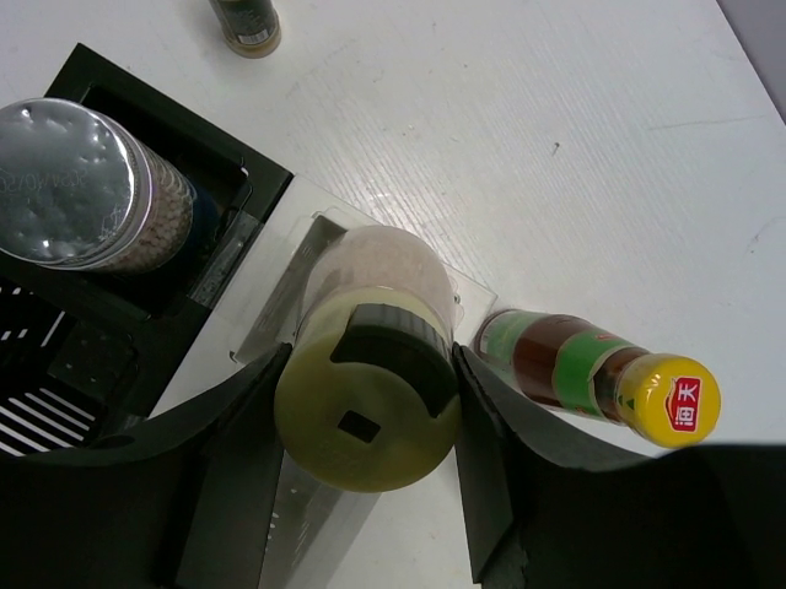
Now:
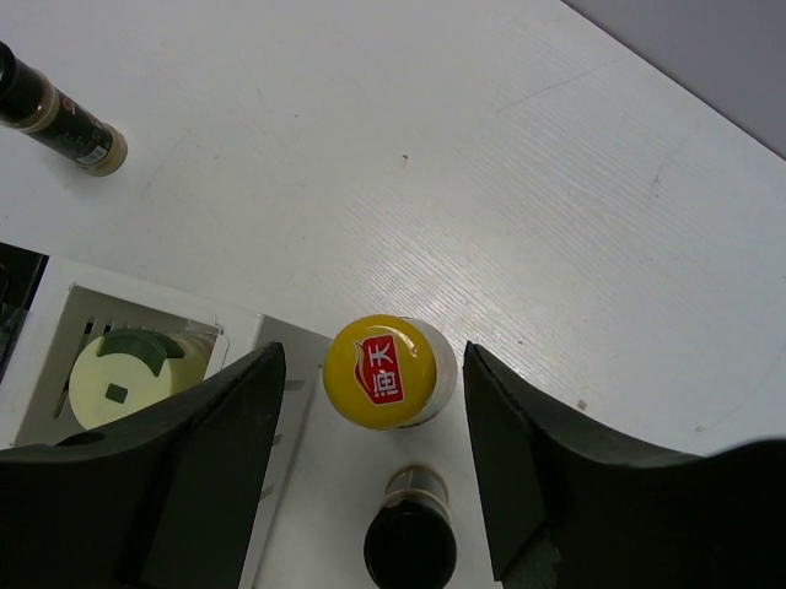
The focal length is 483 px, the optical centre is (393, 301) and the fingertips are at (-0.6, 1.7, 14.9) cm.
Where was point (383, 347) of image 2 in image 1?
[691, 387]
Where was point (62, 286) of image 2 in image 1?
[304, 210]
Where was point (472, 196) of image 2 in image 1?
[604, 203]
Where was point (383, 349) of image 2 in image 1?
[690, 389]
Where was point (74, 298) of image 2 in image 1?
[313, 226]
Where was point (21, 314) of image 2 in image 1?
[257, 227]
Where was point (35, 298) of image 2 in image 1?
[273, 213]
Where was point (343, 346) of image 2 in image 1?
[659, 378]
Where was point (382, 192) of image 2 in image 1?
[527, 172]
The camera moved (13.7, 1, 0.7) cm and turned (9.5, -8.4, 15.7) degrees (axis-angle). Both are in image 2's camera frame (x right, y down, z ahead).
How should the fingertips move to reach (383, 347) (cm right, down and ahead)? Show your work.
In image 1: (691, 387)
Lens distortion: small
Without the rotation = (691, 387) rotated by (-9.5, 8.4, -15.7) degrees = (837, 378)
Shift in x = 837 − 383 = 454 px
Pixels from centre = 837 − 393 = 444 px
Depth = (focal length × move right − pixels from centre × move ahead) ÷ shift = (483 × 13.7 − 444 × 0.7) ÷ 454 = (6617.1 − 310.8) ÷ 454 = 6306.3 ÷ 454 = 13.9 cm
Right of the camera = (x − centre x) × depth ÷ focal length = (383 − 393) × 13.9 ÷ 483 = -0.3 cm
Down from the camera = (y − centre y) × depth ÷ focal length = (347 − 301) × 13.9 ÷ 483 = 1.3 cm
Offset = (right, down, depth) − fingertips = (-0.3, 1.3, 13.9) − (-0.6, 1.7, 14.9) = (0.3, -0.4, -1.0) cm
Is that point where the fingertips would close? maybe
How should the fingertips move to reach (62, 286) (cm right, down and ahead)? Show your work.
In image 1: (304, 210)
Lens distortion: small
Without the rotation = (304, 210) rotated by (-9.5, 8.4, -15.7) degrees = (366, 308)
Shift in x = 366 − 62 = 304 px
Pixels from centre = 366 − 393 = -27 px
Depth = (focal length × move right − pixels from centre × move ahead) ÷ shift = (483 × 13.7 − (-27) × 0.7) ÷ 304 = (6617.1 − (-18.9)) ÷ 304 = 6636 ÷ 304 = 21.8 cm
Right of the camera ≈ -15.2 cm
Down from the camera ≈ -0.7 cm
Offset = (right, down, depth) − fingertips = (-15.2, -0.7, 21.8) − (-0.6, 1.7, 14.9) = (-14.6, -2.4, 6.9) cm
Is that point where the fingertips would close? no
